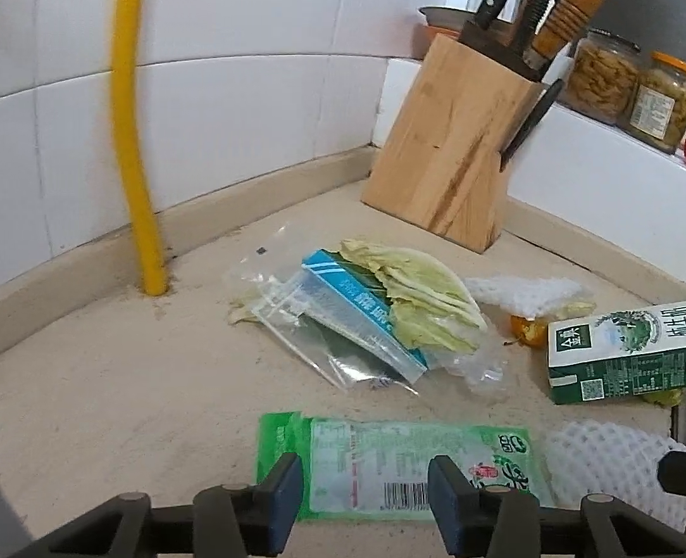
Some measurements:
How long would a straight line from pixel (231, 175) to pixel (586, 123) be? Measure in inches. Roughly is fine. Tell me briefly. Best guess: 15 inches.
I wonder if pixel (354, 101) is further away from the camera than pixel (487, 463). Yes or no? Yes.
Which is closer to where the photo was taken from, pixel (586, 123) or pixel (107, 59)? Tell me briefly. Pixel (107, 59) is closer.
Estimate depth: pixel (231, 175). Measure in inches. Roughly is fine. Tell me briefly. 17 inches.
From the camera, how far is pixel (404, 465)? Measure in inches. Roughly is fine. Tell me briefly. Close to 9 inches.
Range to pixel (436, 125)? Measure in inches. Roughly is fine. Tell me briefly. About 18 inches from the camera.
